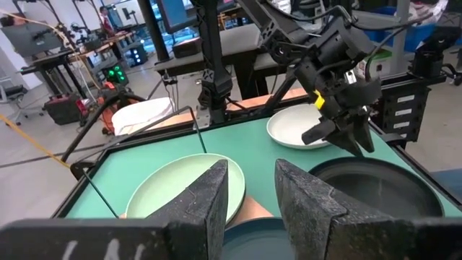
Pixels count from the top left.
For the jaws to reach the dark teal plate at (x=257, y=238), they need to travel 0.8 inches to the right, 6.9 inches down and 5.4 inches forward.
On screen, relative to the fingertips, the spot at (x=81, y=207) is lower.
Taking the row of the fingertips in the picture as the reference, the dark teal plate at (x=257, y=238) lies below it.
